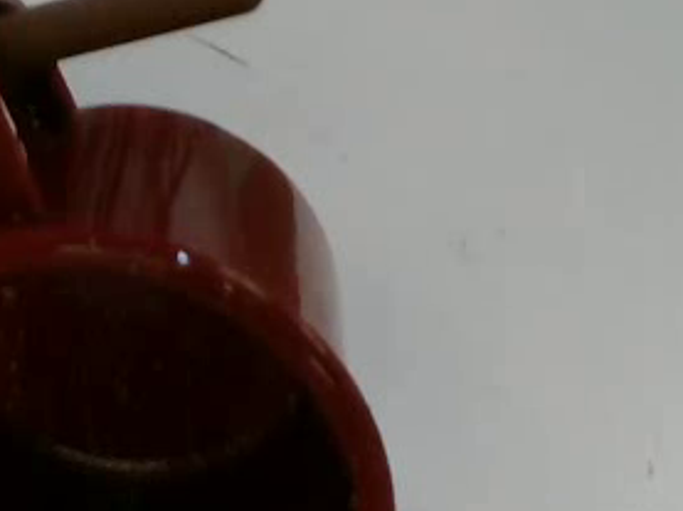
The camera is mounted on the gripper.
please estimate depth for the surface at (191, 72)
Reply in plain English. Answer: That's 0.622 meters.
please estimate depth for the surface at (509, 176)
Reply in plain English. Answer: That's 0.623 meters.
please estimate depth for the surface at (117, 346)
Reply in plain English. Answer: That's 0.295 meters.
